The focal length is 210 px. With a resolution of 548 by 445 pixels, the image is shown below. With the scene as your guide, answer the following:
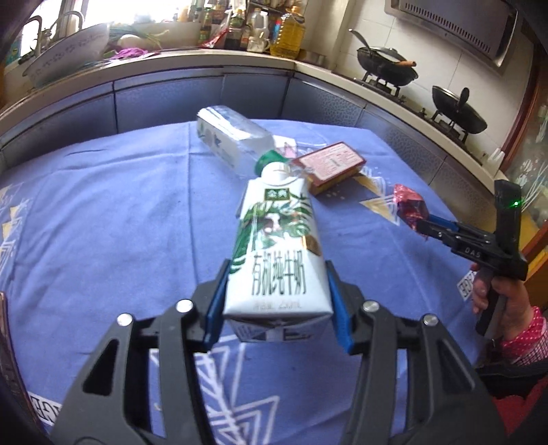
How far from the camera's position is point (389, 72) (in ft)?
2.22

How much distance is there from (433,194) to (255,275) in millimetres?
475

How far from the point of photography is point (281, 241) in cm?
10.4

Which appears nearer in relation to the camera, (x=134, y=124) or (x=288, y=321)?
(x=288, y=321)

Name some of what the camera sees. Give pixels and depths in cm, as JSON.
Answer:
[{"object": "white-and-green milk carton", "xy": [277, 253], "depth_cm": 9.9}]

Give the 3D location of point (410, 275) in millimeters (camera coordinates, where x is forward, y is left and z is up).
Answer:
(237, -179, -80)

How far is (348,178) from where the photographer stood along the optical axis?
1.064 ft

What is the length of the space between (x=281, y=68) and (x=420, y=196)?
82.7cm

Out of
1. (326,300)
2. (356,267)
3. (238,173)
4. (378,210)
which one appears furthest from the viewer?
(378,210)

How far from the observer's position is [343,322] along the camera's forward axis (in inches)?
2.84

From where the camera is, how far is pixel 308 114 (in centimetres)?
88.5

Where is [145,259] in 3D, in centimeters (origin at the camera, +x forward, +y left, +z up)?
(17.1, 12.7, -4.2)

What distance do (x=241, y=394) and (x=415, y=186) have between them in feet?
1.51

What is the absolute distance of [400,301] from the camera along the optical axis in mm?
208

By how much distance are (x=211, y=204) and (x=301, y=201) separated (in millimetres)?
141

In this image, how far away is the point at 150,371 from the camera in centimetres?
10.8

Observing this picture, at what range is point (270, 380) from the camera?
132 mm
